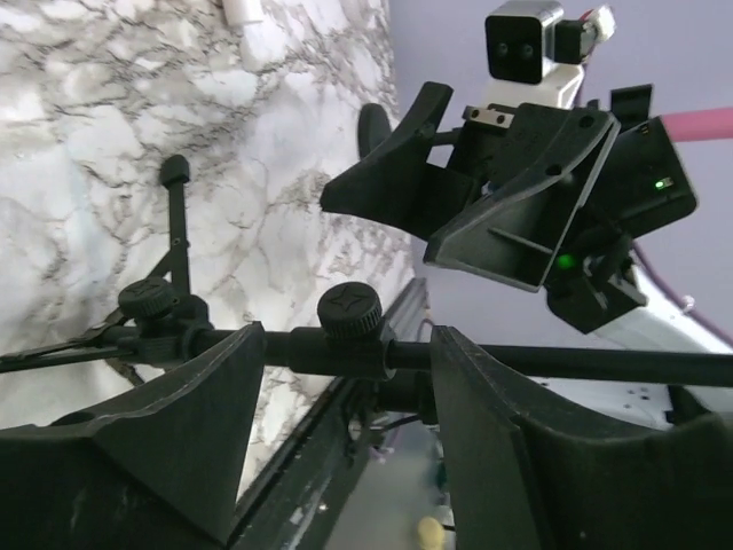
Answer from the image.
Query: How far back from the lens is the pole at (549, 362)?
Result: The depth is 14.1 cm.
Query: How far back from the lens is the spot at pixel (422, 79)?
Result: The depth is 72.9 cm.
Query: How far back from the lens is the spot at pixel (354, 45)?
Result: The depth is 54.8 cm.
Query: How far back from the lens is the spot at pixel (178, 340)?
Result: The depth is 17.6 cm.
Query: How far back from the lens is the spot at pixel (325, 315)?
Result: The depth is 14.4 cm.
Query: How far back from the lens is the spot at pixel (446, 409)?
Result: The depth is 11.6 cm.
